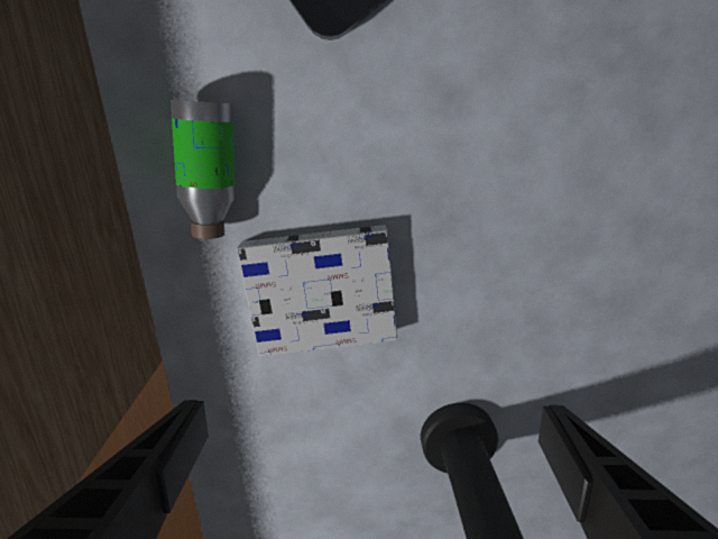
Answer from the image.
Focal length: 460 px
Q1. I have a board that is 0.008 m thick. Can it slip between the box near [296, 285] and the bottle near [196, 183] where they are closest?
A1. yes

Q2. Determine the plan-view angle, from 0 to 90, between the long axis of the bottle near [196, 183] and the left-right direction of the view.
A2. 87 degrees

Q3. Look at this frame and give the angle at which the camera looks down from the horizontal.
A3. 71 degrees

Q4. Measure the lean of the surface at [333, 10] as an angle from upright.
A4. 90 degrees

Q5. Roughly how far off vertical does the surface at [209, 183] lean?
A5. 69 degrees

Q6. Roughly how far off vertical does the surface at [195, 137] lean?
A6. 90 degrees

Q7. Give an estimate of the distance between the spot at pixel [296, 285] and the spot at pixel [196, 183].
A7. 0.134 m

